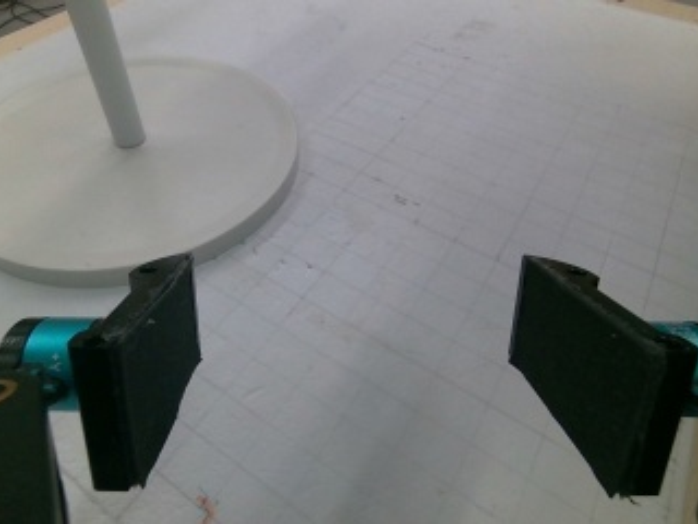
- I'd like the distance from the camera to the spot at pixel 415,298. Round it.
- 24 cm.
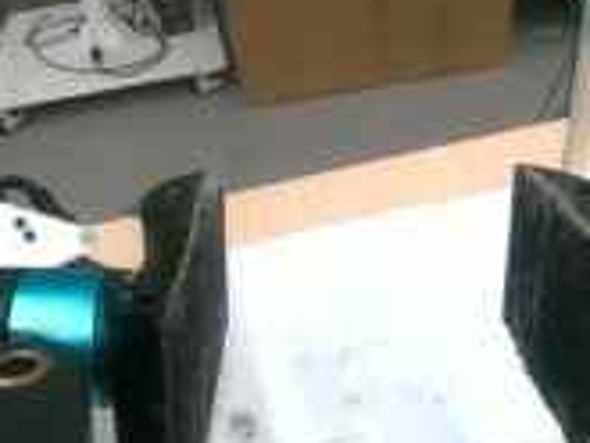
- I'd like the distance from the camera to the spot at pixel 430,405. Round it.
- 50 cm.
